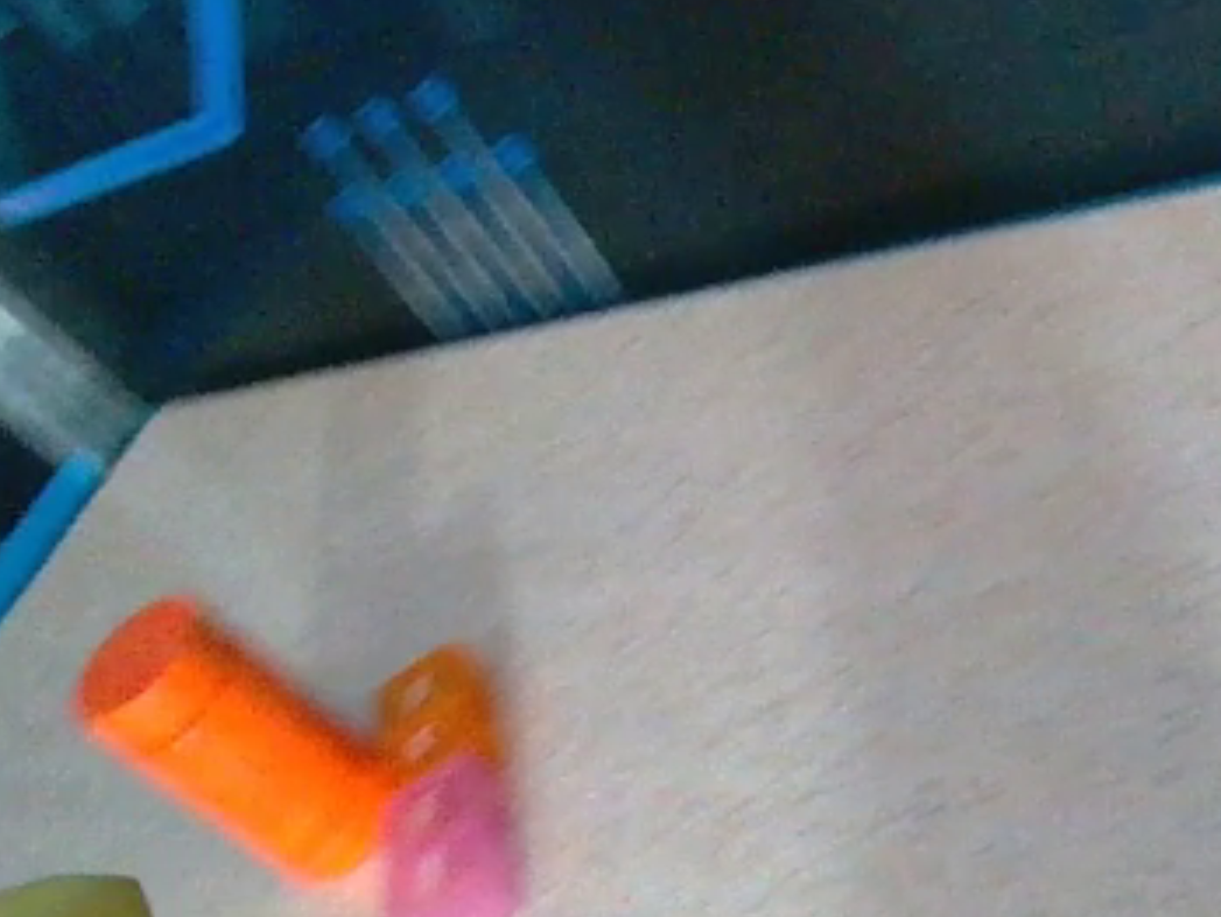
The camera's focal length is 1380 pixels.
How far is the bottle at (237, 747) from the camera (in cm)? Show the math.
Physical span ≈ 5.0 cm
Opposite edges: (191, 804), (291, 683)
Span in pixels = sqrt((291 - 191)^2 + (804 - 683)^2) = 157 px
Depth = focal length * physical span / span in pixels = 1380 * 5.0 / 157 = 43.9 cm
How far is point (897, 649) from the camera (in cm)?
44.5
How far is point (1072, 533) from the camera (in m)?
0.442
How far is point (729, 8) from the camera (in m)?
0.554
